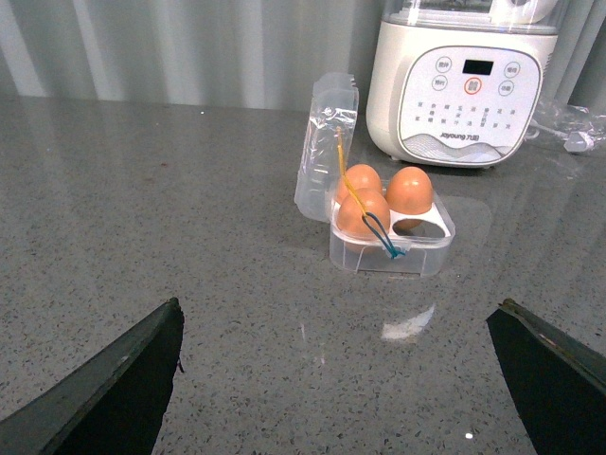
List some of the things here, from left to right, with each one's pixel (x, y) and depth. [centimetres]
- brown egg: [348, 221]; 29.4 cm
- brown egg: [360, 175]; 33.2 cm
- brown egg: [410, 191]; 32.8 cm
- clear plastic egg container: [425, 246]; 29.0 cm
- white kitchen appliance: [454, 82]; 42.1 cm
- clear plastic bag: [555, 124]; 63.1 cm

